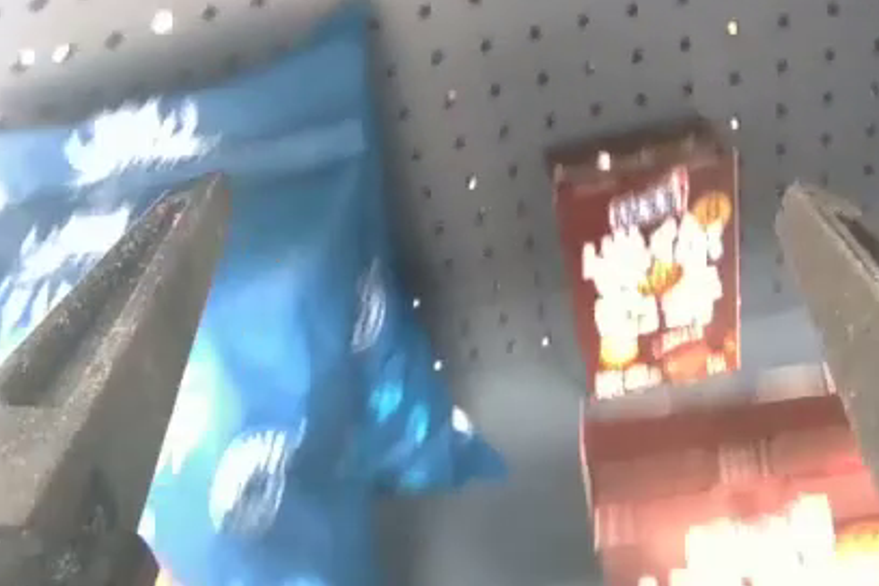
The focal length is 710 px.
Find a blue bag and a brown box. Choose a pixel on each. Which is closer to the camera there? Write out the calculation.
Blue bag: pixel (315, 419), depth ≈ 28.1 cm
Brown box: pixel (647, 199), depth ≈ 36.5 cm
Compare the depths: 28.1 < 36.5
Closer to the camera: blue bag
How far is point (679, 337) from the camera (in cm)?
40.1
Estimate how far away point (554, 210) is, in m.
0.370
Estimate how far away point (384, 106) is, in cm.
36.1
